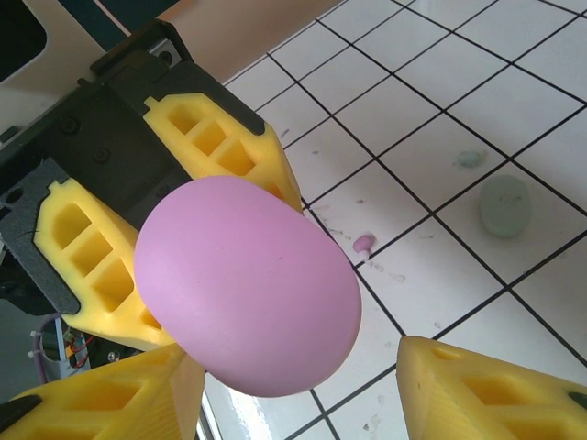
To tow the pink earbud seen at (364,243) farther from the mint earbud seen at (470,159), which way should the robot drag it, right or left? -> left
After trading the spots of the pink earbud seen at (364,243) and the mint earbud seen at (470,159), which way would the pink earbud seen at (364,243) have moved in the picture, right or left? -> right
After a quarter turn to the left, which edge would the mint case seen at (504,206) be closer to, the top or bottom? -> top
